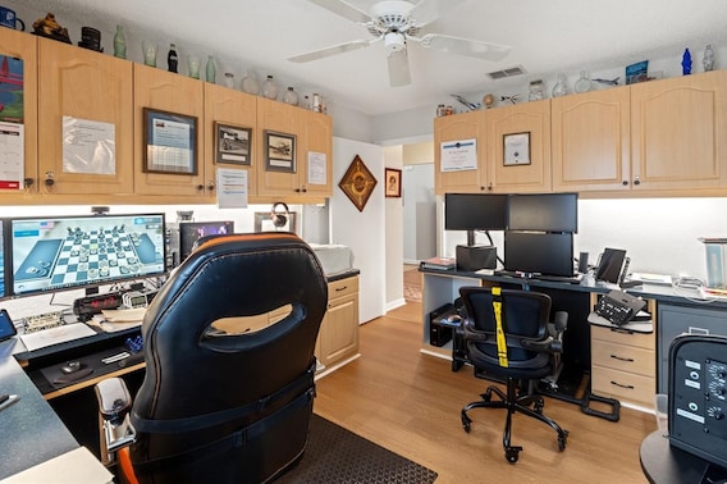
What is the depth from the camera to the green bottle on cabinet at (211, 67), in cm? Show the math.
Edges: (210, 55), (210, 83)
True size parallel to the image plane ≈ 20.0 cm
Size in pixels = 83 − 55 = 28 px
Focal length ≈ 360 px
Distance from the camera = focal length × true size ÷ size in pixels = 360 × 20.0 ÷ 28 = 257.1 cm
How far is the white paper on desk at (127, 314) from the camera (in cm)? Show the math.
Edges: (102, 316), (145, 314)
True size parallel to the image plane ≈ 23.6 cm
Size in pixels = √((145 − 102)² + (316 − 314)²) = 43 px
Distance from the camera = focal length × true size ÷ size in pixels = 360 × 23.6 ÷ 43 = 197.6 cm
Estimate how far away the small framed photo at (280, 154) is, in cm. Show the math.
Edges: (279, 132), (279, 172)
True size parallel to the image plane ≈ 32.8 cm
Size in pixels = 172 − 132 = 40 px
Distance from the camera = focal length × true size ÷ size in pixels = 360 × 32.8 ÷ 40 = 295.2 cm
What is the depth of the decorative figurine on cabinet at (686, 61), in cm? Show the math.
Edges: (686, 48), (686, 75)
True size parallel to the image plane ≈ 19.1 cm
Size in pixels = 75 − 48 = 27 px
Distance from the camera = focal length × true size ÷ size in pixels = 360 × 19.1 ÷ 27 = 254.7 cm
